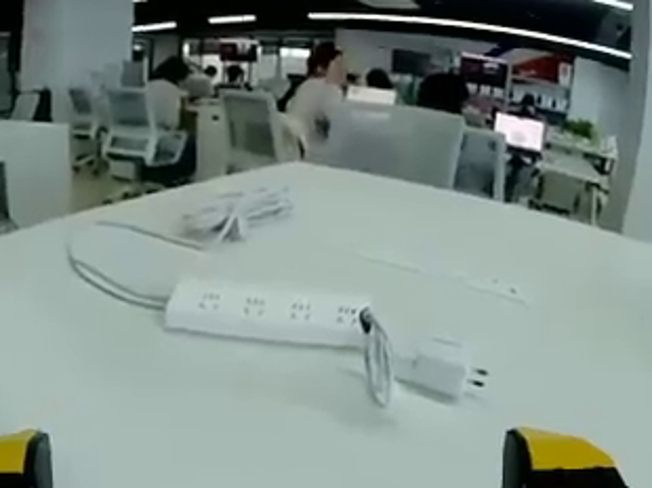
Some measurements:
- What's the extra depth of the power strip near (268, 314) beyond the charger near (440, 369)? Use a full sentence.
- The power strip near (268, 314) sits deeper in the scene than the charger near (440, 369), by 5.7 centimeters.
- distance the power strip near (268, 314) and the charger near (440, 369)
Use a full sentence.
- Between the power strip near (268, 314) and the charger near (440, 369), the distance is 16.9 centimeters.
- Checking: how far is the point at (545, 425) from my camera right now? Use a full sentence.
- From the look of it, the point at (545, 425) is 32.7 centimeters from the camera.
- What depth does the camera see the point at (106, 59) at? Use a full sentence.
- In this image, the depth of the point at (106, 59) is roughly 429.4 centimeters.
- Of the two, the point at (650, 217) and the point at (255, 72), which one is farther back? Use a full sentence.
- Of the point at (650, 217) and the point at (255, 72), the one farther from the camera is the point at (255, 72).
